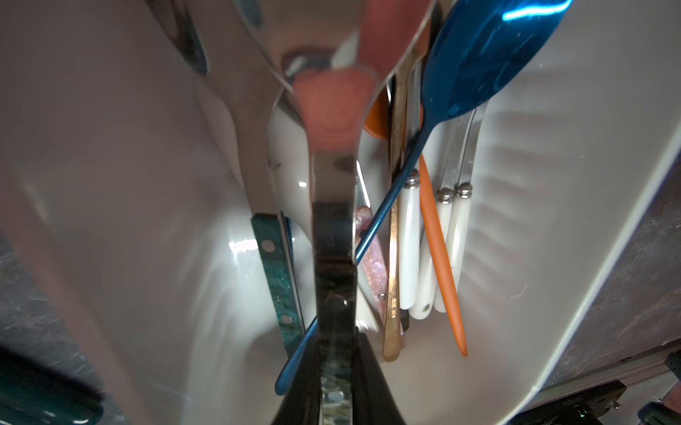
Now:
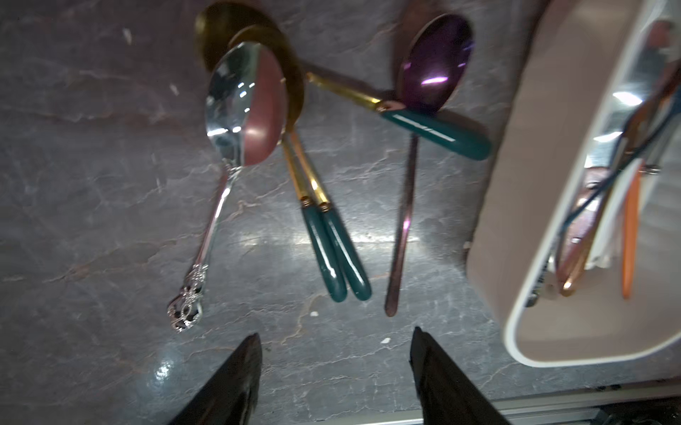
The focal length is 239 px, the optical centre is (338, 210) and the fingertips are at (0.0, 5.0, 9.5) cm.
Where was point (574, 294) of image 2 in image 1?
[399, 357]
